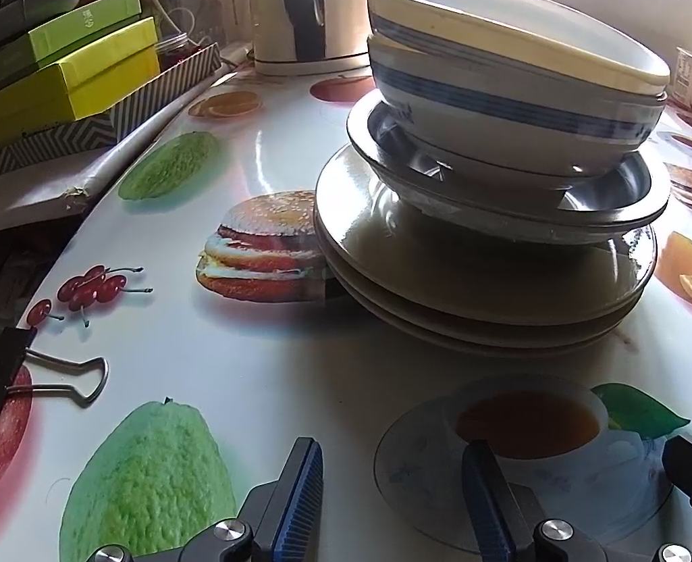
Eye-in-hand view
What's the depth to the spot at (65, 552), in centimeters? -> 10.0 cm.
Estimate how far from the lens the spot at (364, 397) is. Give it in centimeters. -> Approximately 13.8 cm.
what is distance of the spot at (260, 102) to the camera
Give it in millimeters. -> The depth is 345 mm.
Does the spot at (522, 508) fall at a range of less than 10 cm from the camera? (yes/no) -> yes
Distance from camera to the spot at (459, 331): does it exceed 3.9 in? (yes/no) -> yes
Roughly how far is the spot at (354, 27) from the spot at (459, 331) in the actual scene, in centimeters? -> 38.1 cm or so.
